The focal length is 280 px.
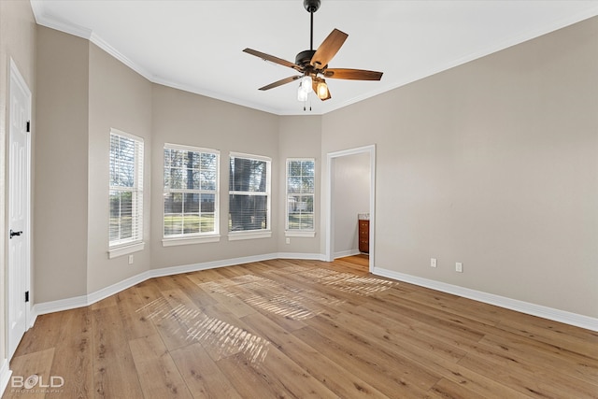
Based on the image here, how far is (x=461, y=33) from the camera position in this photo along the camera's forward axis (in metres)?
3.14

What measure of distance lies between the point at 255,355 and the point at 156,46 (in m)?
3.74

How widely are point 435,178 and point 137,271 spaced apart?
460cm

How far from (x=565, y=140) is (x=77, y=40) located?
550cm

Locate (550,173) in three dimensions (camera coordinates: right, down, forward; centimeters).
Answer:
(273, -28, 298)

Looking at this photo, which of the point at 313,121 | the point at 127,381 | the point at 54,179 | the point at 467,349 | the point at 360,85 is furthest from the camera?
the point at 313,121

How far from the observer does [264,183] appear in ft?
19.0

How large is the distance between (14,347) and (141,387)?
1.30 m

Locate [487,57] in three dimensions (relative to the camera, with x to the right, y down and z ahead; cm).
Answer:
(237, -179, 346)

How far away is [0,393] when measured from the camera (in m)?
1.75

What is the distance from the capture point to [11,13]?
6.81 feet

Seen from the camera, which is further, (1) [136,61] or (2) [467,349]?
(1) [136,61]

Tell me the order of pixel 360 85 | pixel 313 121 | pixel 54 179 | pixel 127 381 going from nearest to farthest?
pixel 127 381 < pixel 54 179 < pixel 360 85 < pixel 313 121

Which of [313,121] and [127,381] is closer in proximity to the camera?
[127,381]

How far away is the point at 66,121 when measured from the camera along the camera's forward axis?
121 inches

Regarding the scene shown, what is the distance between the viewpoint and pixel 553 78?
2.97 meters

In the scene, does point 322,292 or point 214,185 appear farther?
point 214,185

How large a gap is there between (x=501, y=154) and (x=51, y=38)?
532cm

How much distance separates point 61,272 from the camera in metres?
3.07

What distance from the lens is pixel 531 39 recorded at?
3.11m

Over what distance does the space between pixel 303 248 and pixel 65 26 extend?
4.88 m

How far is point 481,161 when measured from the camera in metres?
3.51

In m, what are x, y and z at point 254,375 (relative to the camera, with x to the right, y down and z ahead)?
(-0.32, 1.27, 2.00)
